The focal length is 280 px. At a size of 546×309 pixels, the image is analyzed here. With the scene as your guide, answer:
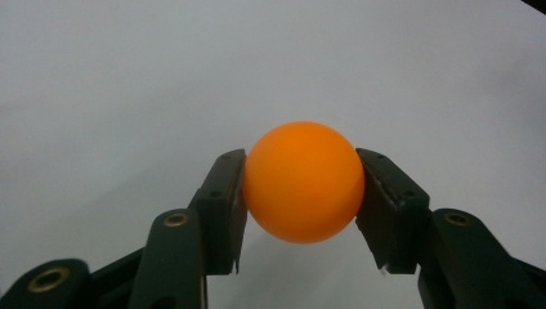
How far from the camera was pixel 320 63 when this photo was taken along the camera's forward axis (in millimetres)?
242

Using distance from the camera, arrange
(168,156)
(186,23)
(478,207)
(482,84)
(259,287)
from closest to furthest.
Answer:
(259,287) < (168,156) < (478,207) < (186,23) < (482,84)

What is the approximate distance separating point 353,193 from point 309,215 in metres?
0.014

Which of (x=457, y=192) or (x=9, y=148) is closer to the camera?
(x=9, y=148)

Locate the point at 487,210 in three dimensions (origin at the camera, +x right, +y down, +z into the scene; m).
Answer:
(0.152, 0.040, 0.196)

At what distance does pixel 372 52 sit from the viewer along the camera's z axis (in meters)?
0.263

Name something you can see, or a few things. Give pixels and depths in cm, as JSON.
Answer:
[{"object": "ball", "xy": [303, 182], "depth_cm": 6.9}]

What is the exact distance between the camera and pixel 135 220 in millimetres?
151

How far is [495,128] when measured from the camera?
0.793 ft

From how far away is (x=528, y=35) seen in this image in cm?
33.7

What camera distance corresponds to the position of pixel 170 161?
17.1 centimetres

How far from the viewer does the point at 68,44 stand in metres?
0.201

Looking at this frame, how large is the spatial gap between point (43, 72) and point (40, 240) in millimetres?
115

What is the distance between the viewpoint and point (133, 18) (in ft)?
0.741

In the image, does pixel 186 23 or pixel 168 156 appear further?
pixel 186 23

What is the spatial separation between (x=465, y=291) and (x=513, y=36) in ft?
1.342

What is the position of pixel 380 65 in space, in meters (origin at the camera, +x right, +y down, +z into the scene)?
(0.098, -0.082, 0.255)

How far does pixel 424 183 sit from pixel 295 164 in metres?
0.165
